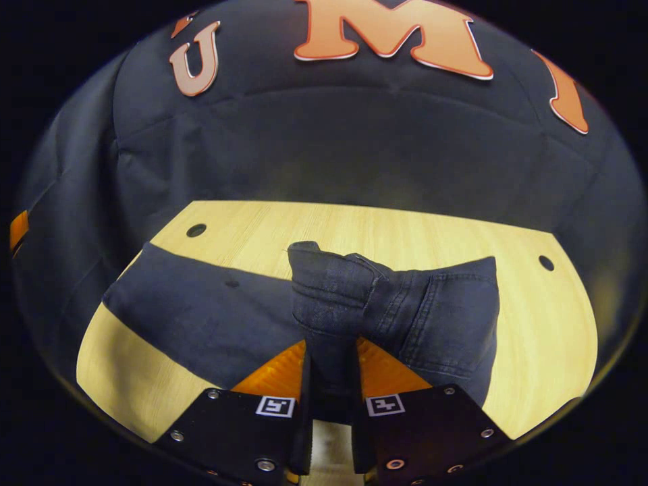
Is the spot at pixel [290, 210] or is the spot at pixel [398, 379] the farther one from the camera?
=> The spot at pixel [290, 210]
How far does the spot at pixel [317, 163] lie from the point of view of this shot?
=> 45 centimeters
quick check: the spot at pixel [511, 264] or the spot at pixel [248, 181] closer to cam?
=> The spot at pixel [511, 264]
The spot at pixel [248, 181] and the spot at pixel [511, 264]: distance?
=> 69 centimeters
